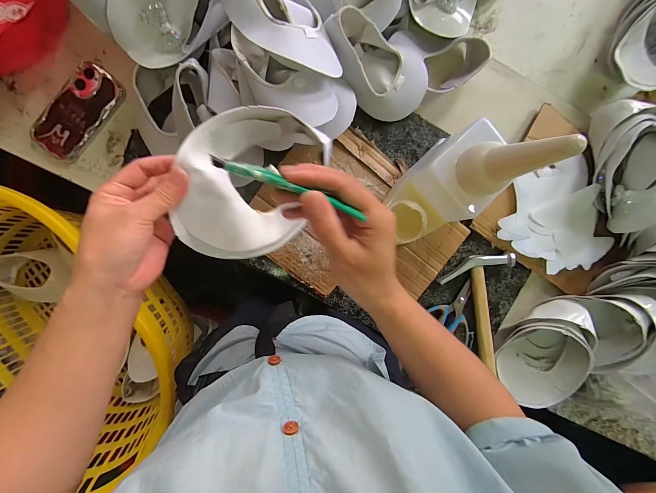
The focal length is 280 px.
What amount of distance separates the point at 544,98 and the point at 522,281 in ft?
1.134

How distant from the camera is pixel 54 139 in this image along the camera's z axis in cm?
48.3

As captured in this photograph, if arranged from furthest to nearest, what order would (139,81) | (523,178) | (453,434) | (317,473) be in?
(523,178) → (139,81) → (453,434) → (317,473)

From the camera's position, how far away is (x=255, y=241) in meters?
0.311

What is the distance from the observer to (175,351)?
1.954ft

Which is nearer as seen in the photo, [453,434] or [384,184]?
[453,434]

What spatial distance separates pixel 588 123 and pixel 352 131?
1.473 feet

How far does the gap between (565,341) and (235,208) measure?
24.56 inches

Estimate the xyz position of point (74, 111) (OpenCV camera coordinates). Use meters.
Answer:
(-0.426, -0.227, 0.478)

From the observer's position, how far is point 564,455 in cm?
21.4

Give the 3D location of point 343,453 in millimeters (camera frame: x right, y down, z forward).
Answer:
(11, 150, 207)

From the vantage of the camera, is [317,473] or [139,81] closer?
[317,473]

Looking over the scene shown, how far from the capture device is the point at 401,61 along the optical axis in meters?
0.436

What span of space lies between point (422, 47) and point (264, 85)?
304mm

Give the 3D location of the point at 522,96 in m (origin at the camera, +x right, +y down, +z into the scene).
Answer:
(0.368, -0.283, 0.537)

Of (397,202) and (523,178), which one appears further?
(523,178)

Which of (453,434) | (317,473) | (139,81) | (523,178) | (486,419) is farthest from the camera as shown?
(523,178)

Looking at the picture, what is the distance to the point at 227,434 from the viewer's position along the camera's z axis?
0.209 meters

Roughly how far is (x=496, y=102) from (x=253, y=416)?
0.640m

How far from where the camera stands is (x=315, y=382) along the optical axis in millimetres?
262

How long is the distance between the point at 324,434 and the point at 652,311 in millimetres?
584

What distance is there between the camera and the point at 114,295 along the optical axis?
9.30 inches

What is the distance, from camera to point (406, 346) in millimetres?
275
